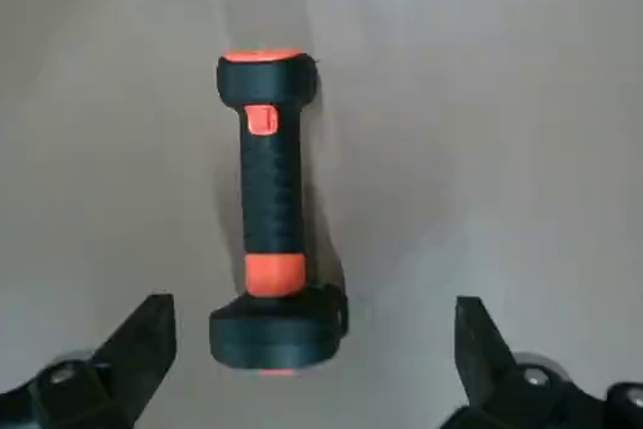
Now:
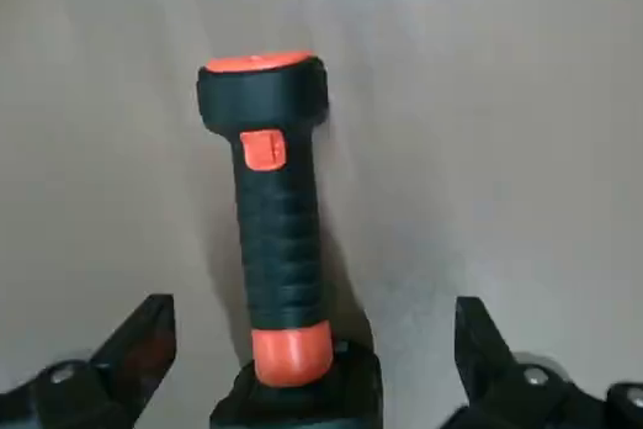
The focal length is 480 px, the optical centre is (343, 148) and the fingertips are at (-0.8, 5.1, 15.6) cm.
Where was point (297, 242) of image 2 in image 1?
[283, 189]
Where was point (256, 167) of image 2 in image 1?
[256, 132]
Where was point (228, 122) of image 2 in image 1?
[237, 98]
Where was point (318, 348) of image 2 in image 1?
[293, 270]
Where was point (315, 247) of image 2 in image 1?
[296, 195]
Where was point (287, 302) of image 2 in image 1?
[273, 233]
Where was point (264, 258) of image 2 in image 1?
[258, 198]
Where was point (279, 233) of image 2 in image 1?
[270, 182]
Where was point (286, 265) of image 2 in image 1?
[273, 205]
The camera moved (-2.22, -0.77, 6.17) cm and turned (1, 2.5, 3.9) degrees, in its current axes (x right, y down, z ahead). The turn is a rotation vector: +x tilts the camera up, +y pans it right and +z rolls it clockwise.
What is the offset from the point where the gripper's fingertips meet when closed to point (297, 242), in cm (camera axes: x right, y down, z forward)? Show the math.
Same point in image 1: (283, 189)
Lens distortion: small
With the camera's turn undone = (283, 189) rotated by (-1, -2.5, -3.9) degrees = (265, 202)
Disparity in y = 202 − 242 = -40 px
Pixels from centre = 202 − 148 = 54 px
Depth = (focal length × move down − pixels from centre × move ahead) ÷ disparity = (480 × (-0.77) − 54 × 6.17) ÷ (-40) = (-369.6 − 333.18) ÷ (-40) = -702.78 ÷ (-40) = 17.6 cm
Right of the camera = (x − centre x) × depth ÷ focal length = (297 − 343) × 17.6 ÷ 480 = -1.7 cm
Down from the camera = (y − centre y) × depth ÷ focal length = (242 − 148) × 17.6 ÷ 480 = 3.4 cm
Offset = (right, down, depth) − fingertips = (-1.7, 3.4, 17.6) − (-0.8, 5.1, 15.6) = (-0.9, -1.7, 2.0) cm
If I closed now, would that point be between the fingertips? no
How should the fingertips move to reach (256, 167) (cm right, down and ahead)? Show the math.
Same point in image 1: (256, 132)
Lens distortion: small
With the camera's turn undone = (256, 132) rotated by (-1, -2.5, -3.9) degrees = (234, 147)
Disparity in x = 234 − 256 = -22 px
Pixels from centre = 234 − 343 = -109 px
Depth = (focal length × move right − pixels from centre × move ahead) ÷ disparity = (480 × (-2.22) − (-109) × 6.17) ÷ (-22) = (-1065.6 − (-672.53)) ÷ (-22) = -393.07 ÷ (-22) = 17.9 cm
Right of the camera = (x − centre x) × depth ÷ focal length = (256 − 343) × 17.9 ÷ 480 = -3.2 cm
Down from the camera = (y − centre y) × depth ÷ focal length = (167 − 148) × 17.9 ÷ 480 = 0.7 cm
Offset = (right, down, depth) − fingertips = (-3.2, 0.7, 17.9) − (-0.8, 5.1, 15.6) = (-2.4, -4.4, 2.3) cm
If I closed now, would that point be between the fingertips? no
